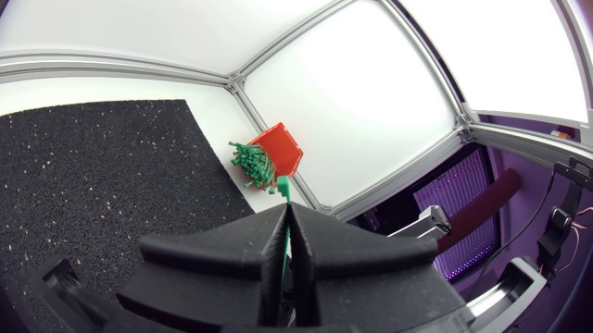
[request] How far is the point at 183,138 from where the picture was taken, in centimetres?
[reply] ~43.8 centimetres.
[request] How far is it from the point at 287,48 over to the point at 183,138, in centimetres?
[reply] ~57.2 centimetres.
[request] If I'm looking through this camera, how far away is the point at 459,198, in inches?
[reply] ~80.2 inches.
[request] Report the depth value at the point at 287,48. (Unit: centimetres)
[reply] ~78.5 centimetres.
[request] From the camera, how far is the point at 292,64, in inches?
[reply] ~31.2 inches.
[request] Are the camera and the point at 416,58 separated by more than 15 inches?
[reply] Yes.
